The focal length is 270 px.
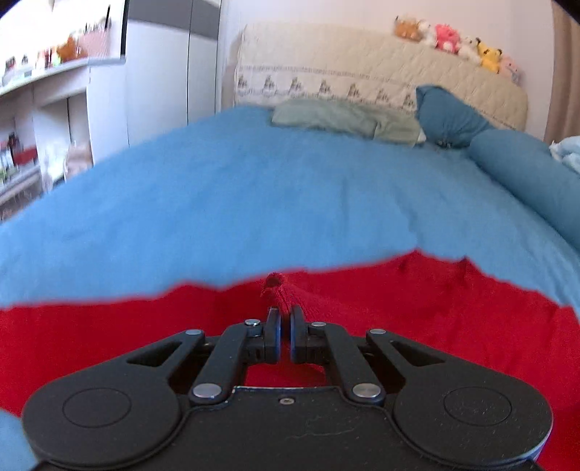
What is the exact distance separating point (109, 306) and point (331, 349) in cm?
19.3

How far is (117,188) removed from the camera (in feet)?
1.221

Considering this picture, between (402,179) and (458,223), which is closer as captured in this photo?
(458,223)

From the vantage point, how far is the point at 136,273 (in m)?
0.225

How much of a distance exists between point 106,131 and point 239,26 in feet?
3.654

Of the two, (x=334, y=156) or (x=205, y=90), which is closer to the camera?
(x=334, y=156)

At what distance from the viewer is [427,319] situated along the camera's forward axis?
20.9 centimetres

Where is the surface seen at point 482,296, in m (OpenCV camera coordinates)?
(0.212, 0.046, 0.238)

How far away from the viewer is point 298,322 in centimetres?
11.5

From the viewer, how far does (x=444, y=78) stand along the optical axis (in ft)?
3.424

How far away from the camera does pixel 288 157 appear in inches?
22.74

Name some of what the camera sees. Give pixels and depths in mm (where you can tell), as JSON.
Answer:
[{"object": "red knitted sweater", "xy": [417, 301], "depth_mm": 230}, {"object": "blue bedsheet", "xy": [254, 203], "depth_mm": 366}, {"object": "teal bolster", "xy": [526, 181]}, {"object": "beige headboard", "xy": [363, 73], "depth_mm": 1125}, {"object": "green pillow", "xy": [344, 118], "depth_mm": 949}]

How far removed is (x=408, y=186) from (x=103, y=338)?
56.2cm

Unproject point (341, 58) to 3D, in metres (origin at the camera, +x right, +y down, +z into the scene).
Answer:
(0.274, -1.015, 1.109)

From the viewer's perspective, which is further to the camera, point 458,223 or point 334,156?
point 334,156

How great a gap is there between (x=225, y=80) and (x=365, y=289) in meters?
1.584

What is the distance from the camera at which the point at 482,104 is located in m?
1.051

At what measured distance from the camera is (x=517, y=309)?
21.8 centimetres
